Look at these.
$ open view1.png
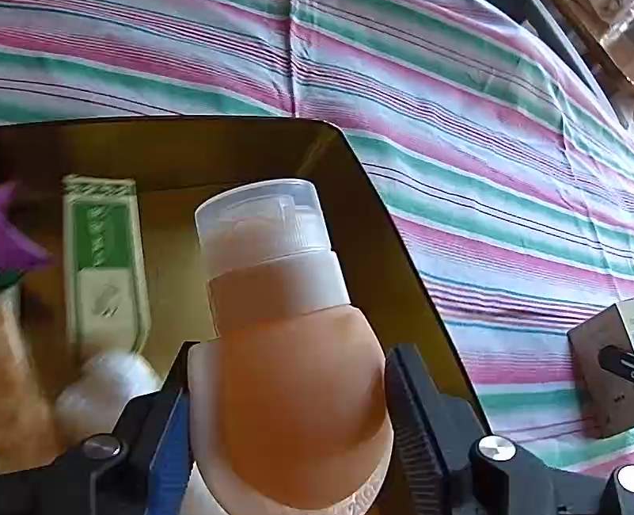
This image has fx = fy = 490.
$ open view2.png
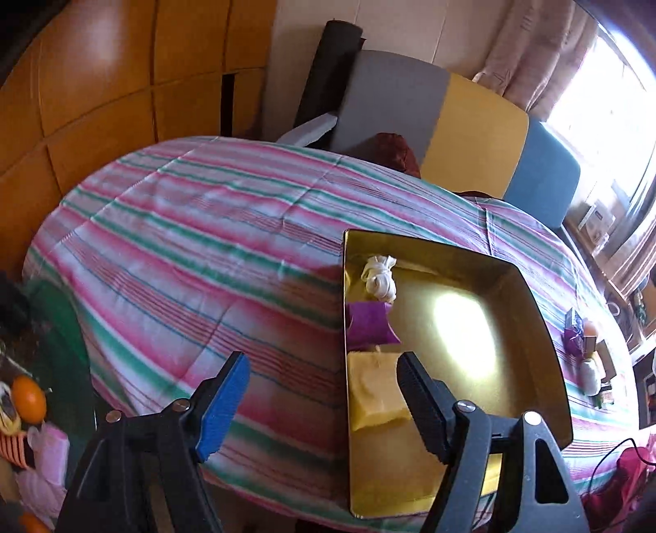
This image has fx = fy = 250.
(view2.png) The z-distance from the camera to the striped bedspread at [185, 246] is 29.2 cm.
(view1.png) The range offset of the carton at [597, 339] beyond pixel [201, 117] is 12.0 cm.
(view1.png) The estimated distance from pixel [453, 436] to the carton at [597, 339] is 31.9 cm.
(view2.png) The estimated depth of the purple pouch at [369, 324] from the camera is 22.1 cm.
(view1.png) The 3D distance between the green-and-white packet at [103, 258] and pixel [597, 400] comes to 35.7 cm.
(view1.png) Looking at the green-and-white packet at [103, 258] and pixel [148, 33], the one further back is pixel [148, 33].
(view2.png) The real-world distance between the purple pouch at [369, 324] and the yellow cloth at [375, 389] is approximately 6.1 cm.
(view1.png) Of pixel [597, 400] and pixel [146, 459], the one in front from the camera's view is pixel [146, 459].
